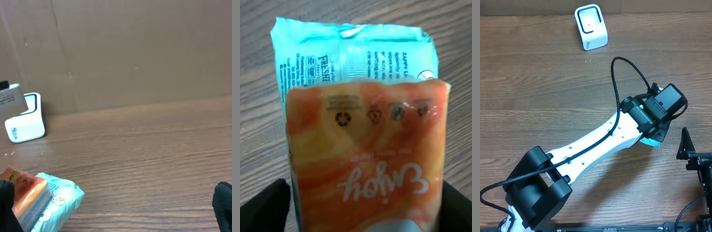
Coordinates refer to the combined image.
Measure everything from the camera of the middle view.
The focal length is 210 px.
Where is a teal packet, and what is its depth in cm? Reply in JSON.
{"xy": [350, 52], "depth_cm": 8.9}
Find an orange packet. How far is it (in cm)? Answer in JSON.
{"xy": [368, 142], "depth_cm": 6.5}
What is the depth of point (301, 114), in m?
0.064
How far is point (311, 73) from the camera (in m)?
0.089
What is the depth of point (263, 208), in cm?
6.5
